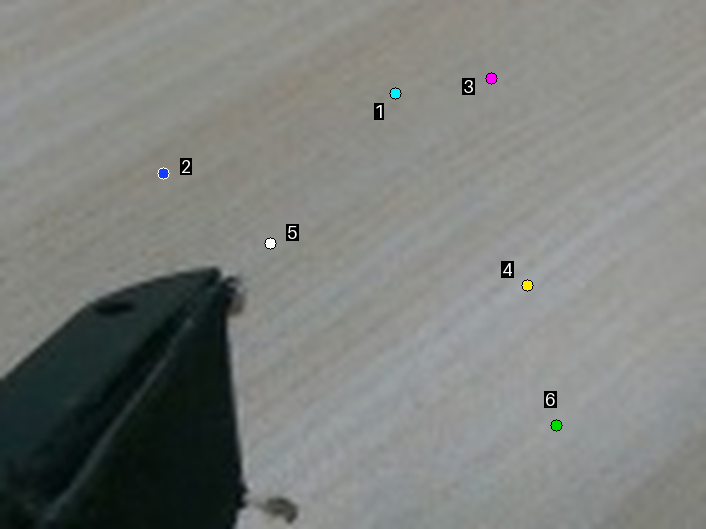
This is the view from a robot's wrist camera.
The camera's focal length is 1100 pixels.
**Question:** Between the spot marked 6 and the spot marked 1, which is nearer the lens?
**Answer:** The spot marked 6 is the nearer one.

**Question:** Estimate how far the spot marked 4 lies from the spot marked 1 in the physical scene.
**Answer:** roughly 3.7 centimeters

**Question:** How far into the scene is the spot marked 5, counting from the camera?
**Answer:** It's roughly 15.0 centimeters from the lens.

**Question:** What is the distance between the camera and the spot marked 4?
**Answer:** Somewhere near 14.6 centimeters.

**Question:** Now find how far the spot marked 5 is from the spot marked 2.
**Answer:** Around 1.9 centimeters, point to point.

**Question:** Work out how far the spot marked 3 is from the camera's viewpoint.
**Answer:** That's 16.6 centimeters.

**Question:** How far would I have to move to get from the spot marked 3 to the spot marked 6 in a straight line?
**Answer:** About 5.8 centimeters, straight-line.

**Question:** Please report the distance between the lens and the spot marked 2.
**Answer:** Looks like 15.6 centimeters.

